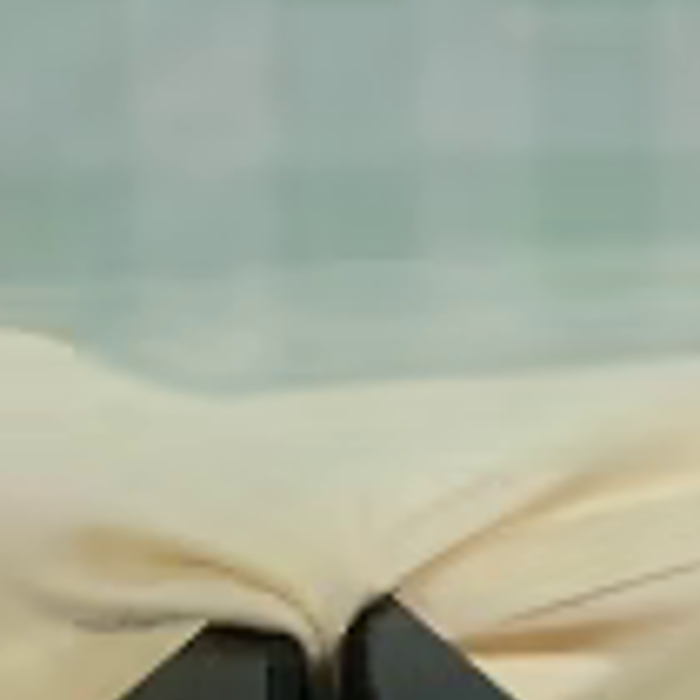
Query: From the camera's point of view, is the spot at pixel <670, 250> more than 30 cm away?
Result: Yes.
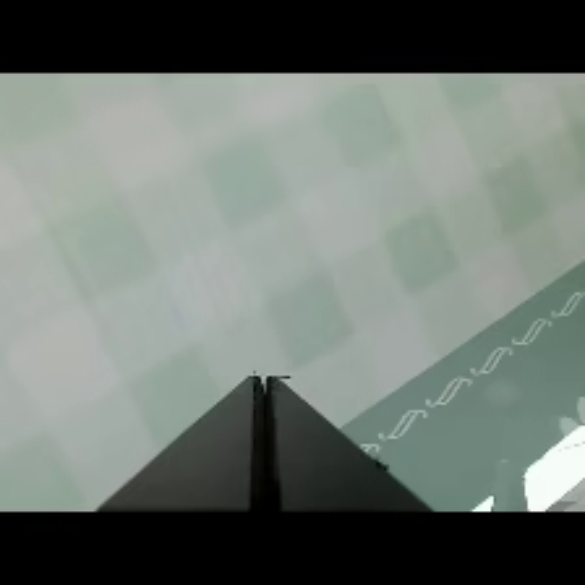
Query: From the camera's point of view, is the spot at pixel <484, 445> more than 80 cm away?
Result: No.
